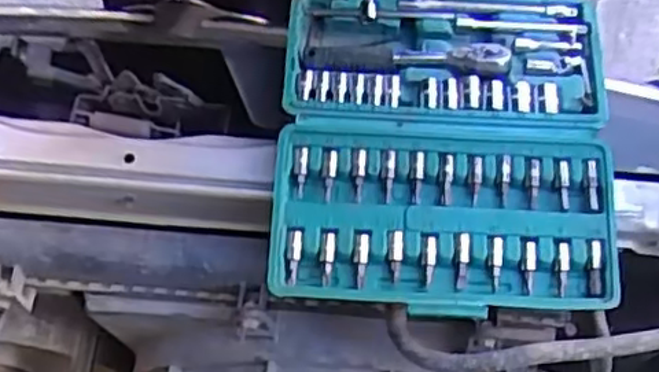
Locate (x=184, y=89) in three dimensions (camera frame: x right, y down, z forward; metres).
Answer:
(-0.108, -0.072, 0.618)

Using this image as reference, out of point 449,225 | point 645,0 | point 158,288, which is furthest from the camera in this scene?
point 645,0

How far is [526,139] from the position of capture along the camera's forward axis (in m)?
0.558

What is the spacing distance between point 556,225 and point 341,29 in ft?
0.728

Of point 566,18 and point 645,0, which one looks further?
point 645,0

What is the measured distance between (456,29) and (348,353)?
25.6 cm

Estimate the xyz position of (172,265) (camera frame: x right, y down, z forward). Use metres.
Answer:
(-0.111, 0.057, 0.581)

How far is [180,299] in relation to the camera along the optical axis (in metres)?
0.604

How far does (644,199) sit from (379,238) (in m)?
0.193

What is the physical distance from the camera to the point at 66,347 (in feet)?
2.276

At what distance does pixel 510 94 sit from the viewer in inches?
22.57

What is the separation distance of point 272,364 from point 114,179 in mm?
174

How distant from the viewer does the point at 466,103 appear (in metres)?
0.572

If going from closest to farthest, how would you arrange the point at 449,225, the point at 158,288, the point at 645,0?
1. the point at 449,225
2. the point at 158,288
3. the point at 645,0

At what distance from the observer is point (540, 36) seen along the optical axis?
60.2cm

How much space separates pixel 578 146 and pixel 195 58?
28.9 cm

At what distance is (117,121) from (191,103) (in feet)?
0.209

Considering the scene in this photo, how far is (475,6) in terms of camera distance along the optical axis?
2.022 feet

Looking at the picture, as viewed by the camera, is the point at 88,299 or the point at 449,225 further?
the point at 88,299

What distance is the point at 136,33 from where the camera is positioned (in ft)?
2.197

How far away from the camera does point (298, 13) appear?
61.7 centimetres

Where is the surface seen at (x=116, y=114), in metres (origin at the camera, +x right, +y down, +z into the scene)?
(-0.166, -0.055, 0.648)

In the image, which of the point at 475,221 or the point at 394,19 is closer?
the point at 475,221
